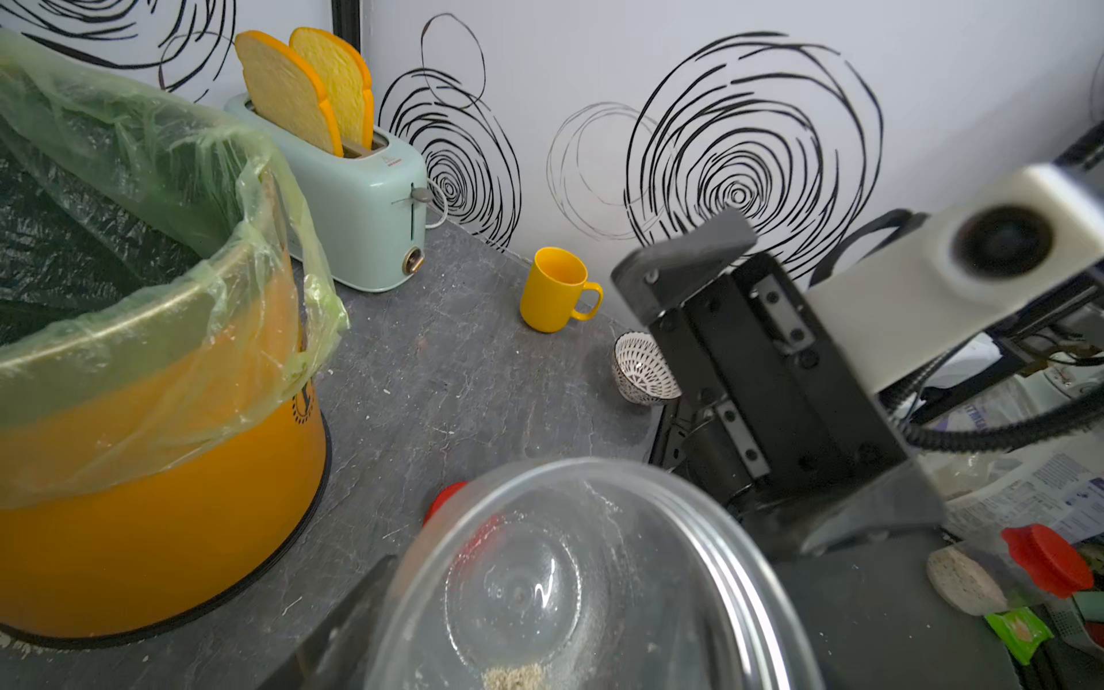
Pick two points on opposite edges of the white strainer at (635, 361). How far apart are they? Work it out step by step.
Physical size ≈ 10.8 cm
Opposite edges: (622, 334), (657, 404)
Apparent size = √((657 - 622)² + (404 - 334)²) = 78 px
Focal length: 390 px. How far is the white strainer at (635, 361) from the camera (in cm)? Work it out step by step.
Depth = focal length · physical size / apparent size = 390 · 10.8 / 78 = 54.0 cm
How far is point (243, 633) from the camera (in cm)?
29.3
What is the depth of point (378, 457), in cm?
40.6
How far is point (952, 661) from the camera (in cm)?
45.7
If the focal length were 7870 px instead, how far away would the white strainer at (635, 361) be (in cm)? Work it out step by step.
Depth = focal length · physical size / apparent size = 7870 · 10.8 / 78 = 1089.7 cm
